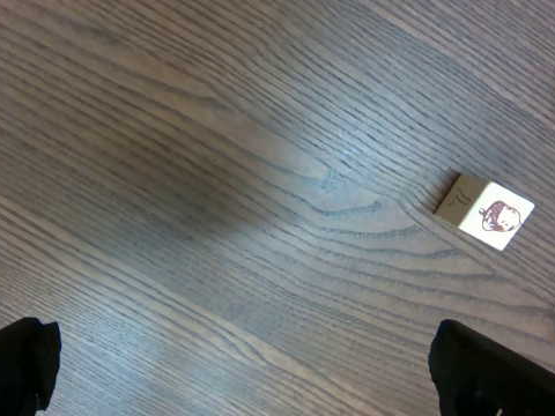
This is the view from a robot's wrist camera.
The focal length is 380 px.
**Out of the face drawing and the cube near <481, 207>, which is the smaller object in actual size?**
the face drawing

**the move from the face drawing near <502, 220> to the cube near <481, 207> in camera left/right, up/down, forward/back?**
12 mm to the left, 7 mm up, 1 mm back

